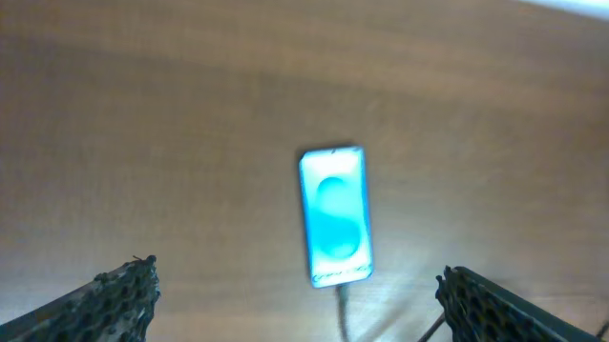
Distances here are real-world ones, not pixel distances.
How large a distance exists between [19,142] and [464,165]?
500mm

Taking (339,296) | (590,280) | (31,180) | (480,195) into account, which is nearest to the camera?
(31,180)

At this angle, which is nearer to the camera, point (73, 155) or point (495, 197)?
point (73, 155)

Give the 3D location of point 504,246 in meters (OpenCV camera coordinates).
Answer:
(0.277, 0.104, 0.425)

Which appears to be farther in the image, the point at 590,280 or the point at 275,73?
the point at 590,280

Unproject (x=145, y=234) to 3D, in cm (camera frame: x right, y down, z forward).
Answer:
(-16.9, 6.8, 32.8)

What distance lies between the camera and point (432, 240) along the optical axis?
0.401 meters

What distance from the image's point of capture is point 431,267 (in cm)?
40.3

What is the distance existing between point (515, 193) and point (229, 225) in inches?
15.17

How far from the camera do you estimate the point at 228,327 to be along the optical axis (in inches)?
13.81

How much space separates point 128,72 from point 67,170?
0.116m

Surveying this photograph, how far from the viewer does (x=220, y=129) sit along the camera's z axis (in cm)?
33.9

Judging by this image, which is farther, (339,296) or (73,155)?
(339,296)

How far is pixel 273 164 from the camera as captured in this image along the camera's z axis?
1.158 feet

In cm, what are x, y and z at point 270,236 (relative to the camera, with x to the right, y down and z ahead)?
(-3.9, 7.6, 35.6)

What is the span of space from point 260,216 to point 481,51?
0.355 meters

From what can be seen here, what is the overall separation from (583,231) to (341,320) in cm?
38.7

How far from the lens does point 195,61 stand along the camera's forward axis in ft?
1.084

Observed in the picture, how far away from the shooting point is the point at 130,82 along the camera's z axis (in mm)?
318

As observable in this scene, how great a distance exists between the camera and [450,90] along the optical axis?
39.6cm

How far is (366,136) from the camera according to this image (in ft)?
1.230

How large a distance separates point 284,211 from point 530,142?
1.159ft

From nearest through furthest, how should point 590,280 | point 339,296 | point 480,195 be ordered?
1. point 339,296
2. point 480,195
3. point 590,280
